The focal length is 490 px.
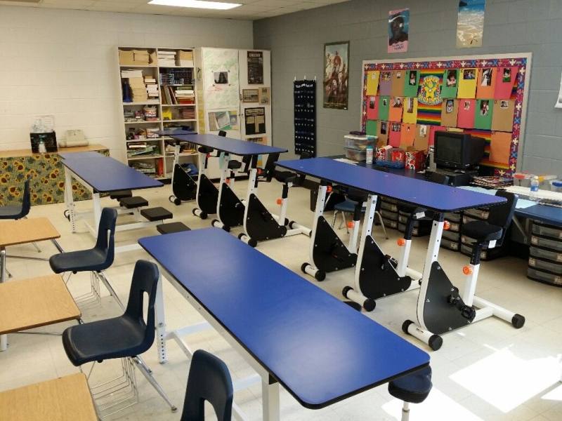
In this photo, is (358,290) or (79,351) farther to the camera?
(358,290)

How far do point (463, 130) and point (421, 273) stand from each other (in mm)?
1937

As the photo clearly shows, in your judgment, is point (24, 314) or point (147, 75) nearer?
point (24, 314)

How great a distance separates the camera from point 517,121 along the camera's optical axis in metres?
5.04

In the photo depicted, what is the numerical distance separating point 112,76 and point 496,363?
7.21m

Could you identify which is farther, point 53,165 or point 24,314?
point 53,165

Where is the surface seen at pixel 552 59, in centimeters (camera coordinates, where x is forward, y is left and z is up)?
(469, -259, 144)

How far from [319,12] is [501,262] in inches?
188

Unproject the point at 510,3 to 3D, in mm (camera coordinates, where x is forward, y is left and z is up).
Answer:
(4973, -2323, 2095)

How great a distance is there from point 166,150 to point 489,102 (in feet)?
17.8

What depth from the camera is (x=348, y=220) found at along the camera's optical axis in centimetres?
642

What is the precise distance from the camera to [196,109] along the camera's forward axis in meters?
8.76

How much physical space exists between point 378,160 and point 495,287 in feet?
8.31

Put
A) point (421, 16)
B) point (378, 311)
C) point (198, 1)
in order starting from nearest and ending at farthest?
1. point (378, 311)
2. point (421, 16)
3. point (198, 1)

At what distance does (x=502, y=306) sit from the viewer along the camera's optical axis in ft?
13.4

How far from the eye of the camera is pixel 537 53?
4801mm

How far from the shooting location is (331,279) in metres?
4.67

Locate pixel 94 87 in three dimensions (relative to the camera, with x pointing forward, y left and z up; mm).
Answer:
(8023, 3048, 2015)

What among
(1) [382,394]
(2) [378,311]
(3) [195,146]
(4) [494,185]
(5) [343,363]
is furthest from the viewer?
(3) [195,146]

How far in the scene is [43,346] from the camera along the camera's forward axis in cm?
352

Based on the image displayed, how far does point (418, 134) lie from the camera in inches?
245

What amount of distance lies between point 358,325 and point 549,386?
5.83ft

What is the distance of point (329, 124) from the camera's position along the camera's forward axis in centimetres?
787
